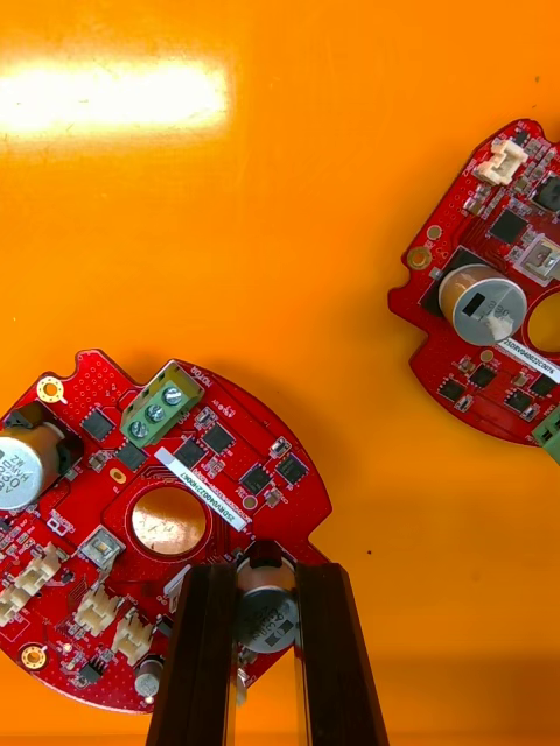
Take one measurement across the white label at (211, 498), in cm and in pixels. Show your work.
Real size: about 2.8 cm
Edges: (156, 451), (244, 526)
Size in pixels = sqrt((244 - 156)^2 + (526 - 451)^2) = 116 px
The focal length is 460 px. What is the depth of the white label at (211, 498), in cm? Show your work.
Depth = focal length * real size / size in pixels = 460 * 2.8 / 116 = 11.1 cm
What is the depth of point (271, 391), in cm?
12.9
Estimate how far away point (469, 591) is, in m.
0.153
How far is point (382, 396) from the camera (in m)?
0.130
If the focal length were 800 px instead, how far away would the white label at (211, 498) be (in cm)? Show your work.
Depth = focal length * real size / size in pixels = 800 * 2.8 / 116 = 19.3 cm
